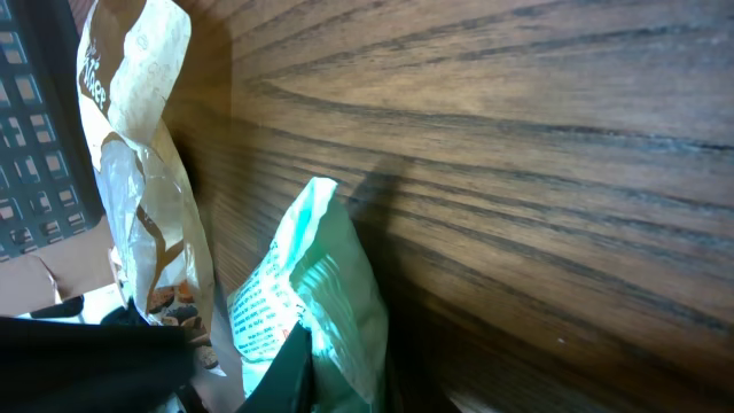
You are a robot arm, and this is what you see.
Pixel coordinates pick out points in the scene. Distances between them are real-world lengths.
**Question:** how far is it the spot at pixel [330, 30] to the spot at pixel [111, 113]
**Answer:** I'd say 115 mm.

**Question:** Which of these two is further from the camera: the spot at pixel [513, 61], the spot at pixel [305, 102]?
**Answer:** the spot at pixel [305, 102]

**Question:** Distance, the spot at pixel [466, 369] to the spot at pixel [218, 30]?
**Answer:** 136 mm or so.

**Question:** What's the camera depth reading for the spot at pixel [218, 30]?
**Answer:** Looks like 133 mm.

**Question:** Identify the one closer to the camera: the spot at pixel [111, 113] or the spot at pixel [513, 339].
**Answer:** That's the spot at pixel [513, 339].

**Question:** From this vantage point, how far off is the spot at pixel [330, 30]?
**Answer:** Its depth is about 89 mm.

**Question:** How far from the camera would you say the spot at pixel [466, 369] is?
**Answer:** Roughly 87 mm.

